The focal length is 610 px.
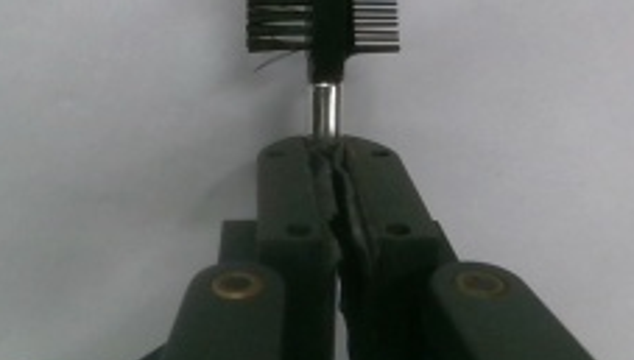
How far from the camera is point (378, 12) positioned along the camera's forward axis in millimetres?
85

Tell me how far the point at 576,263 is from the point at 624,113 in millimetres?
34

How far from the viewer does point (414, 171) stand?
124 millimetres

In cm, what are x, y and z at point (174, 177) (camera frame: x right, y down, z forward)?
(-2.7, -0.1, 11.1)

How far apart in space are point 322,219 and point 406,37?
2.01 inches

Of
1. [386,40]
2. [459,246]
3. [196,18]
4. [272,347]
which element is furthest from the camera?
[459,246]

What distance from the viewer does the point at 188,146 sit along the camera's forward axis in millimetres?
111

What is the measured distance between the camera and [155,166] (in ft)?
0.361

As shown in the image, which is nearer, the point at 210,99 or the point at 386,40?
the point at 386,40

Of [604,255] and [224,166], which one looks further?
[604,255]

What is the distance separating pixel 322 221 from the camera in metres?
0.079

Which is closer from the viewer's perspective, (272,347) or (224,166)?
(272,347)

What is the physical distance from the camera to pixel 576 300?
13.9 cm

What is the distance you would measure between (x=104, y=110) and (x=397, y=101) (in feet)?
0.182

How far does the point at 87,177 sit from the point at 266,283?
52mm

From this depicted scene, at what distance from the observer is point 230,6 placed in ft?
0.354

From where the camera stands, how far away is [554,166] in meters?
0.131

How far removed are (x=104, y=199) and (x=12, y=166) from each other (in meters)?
0.017

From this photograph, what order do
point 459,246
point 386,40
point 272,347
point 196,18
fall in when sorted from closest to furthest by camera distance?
point 272,347
point 386,40
point 196,18
point 459,246

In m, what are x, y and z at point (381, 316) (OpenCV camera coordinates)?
(0.008, 0.017, 0.079)

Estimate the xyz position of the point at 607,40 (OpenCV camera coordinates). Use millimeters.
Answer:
(60, -29, 129)

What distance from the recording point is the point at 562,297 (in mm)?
138
